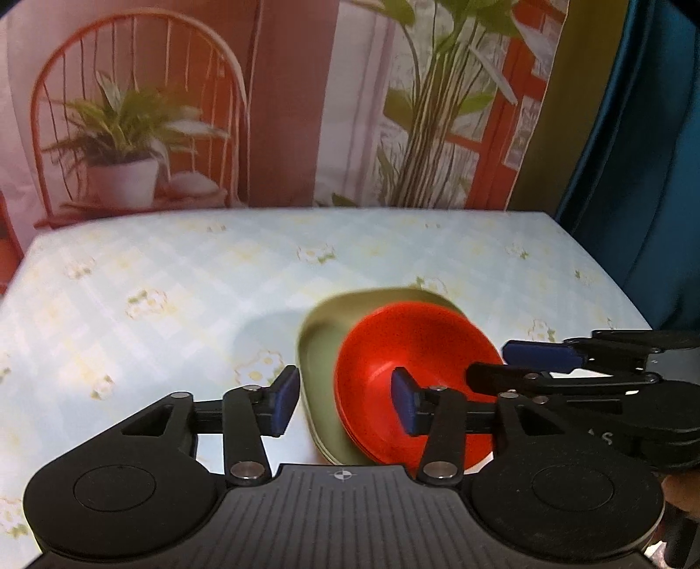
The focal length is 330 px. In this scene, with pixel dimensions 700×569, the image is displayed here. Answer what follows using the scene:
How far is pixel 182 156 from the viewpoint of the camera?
0.410 meters

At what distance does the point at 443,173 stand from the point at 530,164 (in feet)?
0.671

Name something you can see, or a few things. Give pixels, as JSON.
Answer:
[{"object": "red bowls", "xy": [406, 363]}, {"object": "olive-green plates", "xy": [317, 349]}]

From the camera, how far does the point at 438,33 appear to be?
338 millimetres

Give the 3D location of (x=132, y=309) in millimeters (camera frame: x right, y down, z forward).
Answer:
(-202, 14, 263)

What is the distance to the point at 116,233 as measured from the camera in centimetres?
34.9

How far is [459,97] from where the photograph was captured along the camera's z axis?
41.6cm

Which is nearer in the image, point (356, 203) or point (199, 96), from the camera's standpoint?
point (199, 96)

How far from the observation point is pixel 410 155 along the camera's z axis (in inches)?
19.03

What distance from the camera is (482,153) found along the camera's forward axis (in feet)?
1.623

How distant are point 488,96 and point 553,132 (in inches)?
7.51

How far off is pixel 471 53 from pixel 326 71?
223 mm

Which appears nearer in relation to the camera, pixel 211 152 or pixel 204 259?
pixel 204 259

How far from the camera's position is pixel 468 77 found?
1.286ft

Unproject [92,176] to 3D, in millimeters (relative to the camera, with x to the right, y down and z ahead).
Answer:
(-404, -190, 377)

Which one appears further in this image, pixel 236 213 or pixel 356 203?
pixel 356 203

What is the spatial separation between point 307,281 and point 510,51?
479 mm

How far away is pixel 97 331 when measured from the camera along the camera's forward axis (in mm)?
235
